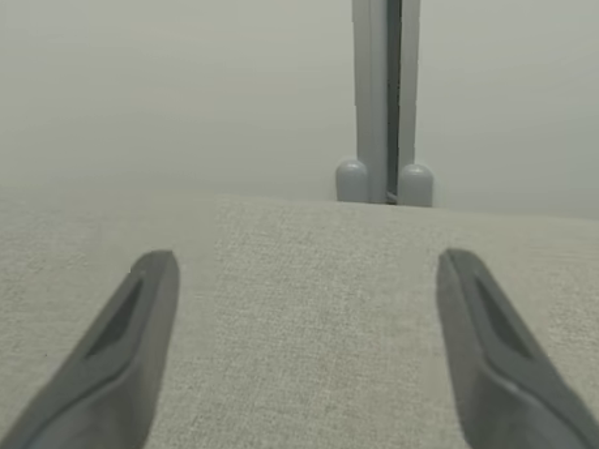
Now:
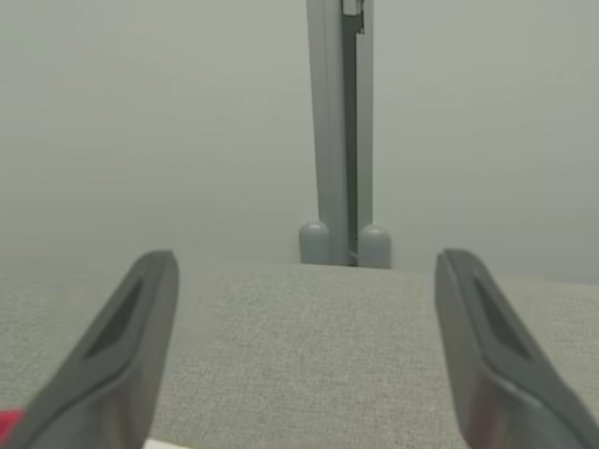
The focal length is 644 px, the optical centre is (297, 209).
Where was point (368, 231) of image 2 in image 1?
[409, 170]
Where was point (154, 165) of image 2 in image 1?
[185, 102]
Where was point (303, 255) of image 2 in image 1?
[340, 193]
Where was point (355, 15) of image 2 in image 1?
out of view
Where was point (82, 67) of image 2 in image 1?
out of view
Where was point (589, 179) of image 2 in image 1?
out of view
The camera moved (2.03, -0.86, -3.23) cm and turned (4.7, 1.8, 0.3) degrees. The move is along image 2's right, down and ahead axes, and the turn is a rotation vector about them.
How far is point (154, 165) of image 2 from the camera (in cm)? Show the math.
Match in image 1: (185, 102)
Lens distortion: small
With the camera's turn undone = (185, 102) rotated by (-4.7, -1.8, -0.3) degrees = (165, 156)
Disparity in x = 165 - 154 = 11 px
Pixels from centre = 165 - 297 = -132 px
Depth = (focal length · move right - pixels from centre · move ahead) / disparity = (644 · 2.03 - (-132) · (-3.23)) / 11 = (1307.32 - 426.36) / 11 = 880.96 / 11 = 80.1 cm
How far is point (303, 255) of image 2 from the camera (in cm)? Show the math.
Match in image 1: (340, 193)
Lens distortion: small
With the camera's turn undone = (340, 193) rotated by (-4.7, -1.8, -0.3) degrees = (320, 246)
Disparity in x = 320 - 303 = 17 px
Pixels from centre = 320 - 297 = 23 px
Depth = (focal length · move right - pixels from centre · move ahead) / disparity = (644 · 2.03 - 23 · (-3.23)) / 17 = (1307.32 - (-74.29)) / 17 = 1381.61 / 17 = 81.3 cm
